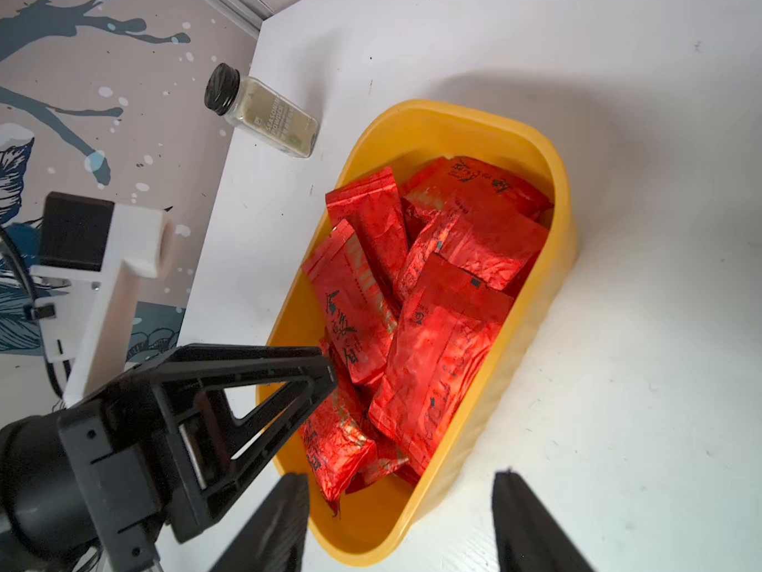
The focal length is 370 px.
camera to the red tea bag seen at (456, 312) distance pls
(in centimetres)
Its depth is about 18.8 cm.
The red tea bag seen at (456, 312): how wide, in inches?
Looks like 1.9 in.
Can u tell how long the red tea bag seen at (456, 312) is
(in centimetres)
That's around 10.6 cm.
